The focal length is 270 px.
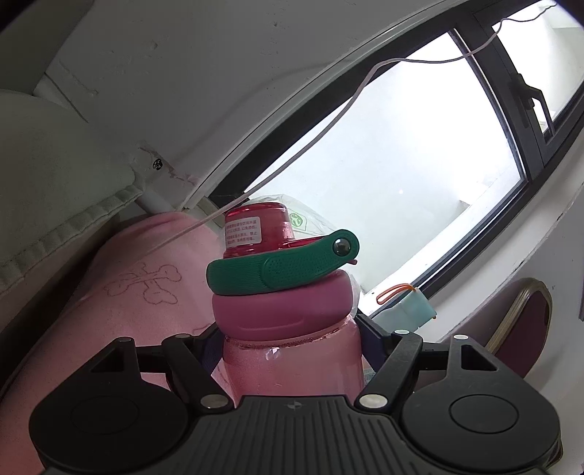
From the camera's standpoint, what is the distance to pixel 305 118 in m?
0.37

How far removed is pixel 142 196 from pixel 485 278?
2.036ft

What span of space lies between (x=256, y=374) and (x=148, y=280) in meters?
0.14

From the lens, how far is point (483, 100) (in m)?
0.41

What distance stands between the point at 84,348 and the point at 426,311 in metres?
0.40

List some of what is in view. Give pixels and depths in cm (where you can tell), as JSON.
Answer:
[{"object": "purple lid", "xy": [283, 305], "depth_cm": 9.7}, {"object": "pink bottle", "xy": [292, 362], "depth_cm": 10.3}, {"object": "window", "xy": [383, 175]}, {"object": "green strap", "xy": [281, 269], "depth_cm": 9.2}]

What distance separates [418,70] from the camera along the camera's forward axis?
1.375 ft

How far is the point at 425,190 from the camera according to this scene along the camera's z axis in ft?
1.72

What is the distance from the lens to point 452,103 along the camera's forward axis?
1.451ft

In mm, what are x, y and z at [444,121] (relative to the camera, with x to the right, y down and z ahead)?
(313, -282, 458)

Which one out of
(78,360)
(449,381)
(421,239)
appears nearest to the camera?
(449,381)

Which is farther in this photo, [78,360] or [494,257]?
[494,257]

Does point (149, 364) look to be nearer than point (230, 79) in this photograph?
Yes

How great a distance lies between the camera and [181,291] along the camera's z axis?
0.21 metres

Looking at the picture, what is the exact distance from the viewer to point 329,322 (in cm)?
10.3

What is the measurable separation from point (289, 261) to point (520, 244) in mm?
589

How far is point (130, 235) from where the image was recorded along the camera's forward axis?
254 millimetres

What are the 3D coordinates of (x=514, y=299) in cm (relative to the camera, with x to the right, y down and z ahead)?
(45.0, 8.9, 42.1)
